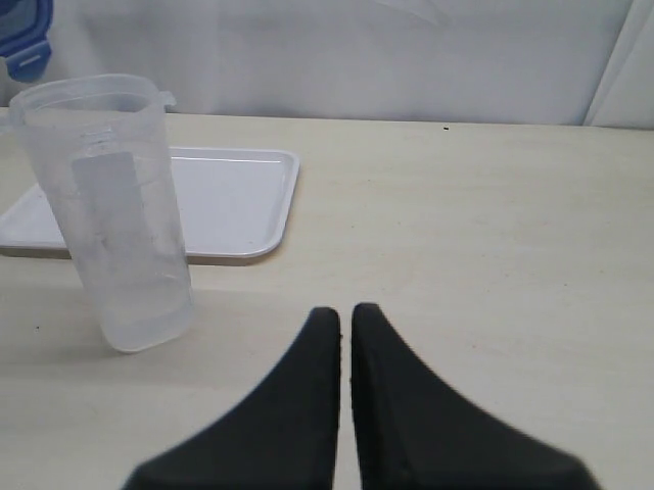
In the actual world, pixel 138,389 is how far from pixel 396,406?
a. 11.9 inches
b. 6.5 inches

a.

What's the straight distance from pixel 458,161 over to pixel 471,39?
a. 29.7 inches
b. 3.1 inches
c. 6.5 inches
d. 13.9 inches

c.

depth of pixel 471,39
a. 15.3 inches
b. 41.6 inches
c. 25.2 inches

c.

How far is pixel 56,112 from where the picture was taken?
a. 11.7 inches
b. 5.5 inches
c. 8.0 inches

a.

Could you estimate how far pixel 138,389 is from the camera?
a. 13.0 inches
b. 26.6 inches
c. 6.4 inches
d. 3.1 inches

a.

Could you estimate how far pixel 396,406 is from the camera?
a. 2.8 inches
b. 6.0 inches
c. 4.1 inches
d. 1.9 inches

a.

